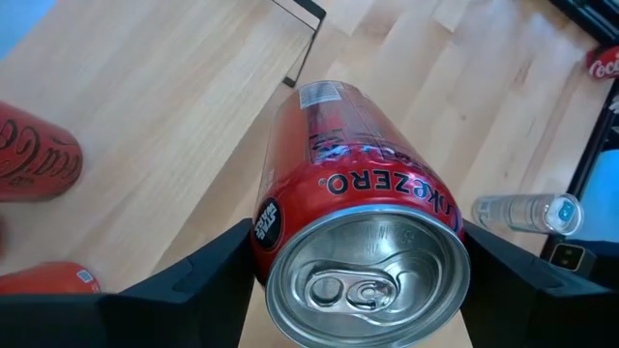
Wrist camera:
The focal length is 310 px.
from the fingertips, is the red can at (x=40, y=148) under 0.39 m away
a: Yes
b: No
a
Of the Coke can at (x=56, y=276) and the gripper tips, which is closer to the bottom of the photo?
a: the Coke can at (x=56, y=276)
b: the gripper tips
a
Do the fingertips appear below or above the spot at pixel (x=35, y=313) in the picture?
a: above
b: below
a
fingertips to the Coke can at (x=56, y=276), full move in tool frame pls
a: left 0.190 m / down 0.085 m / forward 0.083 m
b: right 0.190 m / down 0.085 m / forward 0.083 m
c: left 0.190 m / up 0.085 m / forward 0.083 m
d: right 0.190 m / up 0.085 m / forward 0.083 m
a
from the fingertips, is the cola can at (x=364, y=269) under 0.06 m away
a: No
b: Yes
b
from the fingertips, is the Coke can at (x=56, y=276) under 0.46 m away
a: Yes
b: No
a
